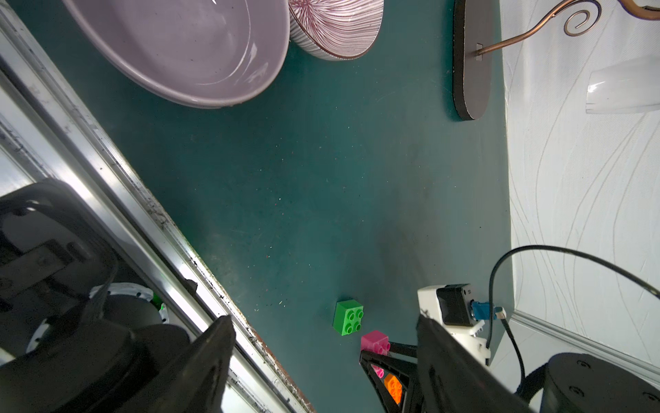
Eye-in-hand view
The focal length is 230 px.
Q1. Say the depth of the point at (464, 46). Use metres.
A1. About 0.399 m.

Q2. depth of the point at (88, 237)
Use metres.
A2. About 0.148 m.

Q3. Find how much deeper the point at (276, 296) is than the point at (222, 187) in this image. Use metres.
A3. About 0.042 m.

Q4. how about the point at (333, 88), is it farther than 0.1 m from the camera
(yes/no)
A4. Yes.

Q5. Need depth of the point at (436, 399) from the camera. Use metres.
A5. About 0.081 m.

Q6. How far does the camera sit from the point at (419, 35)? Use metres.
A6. About 0.349 m.

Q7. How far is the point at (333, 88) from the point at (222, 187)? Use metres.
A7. About 0.159 m.

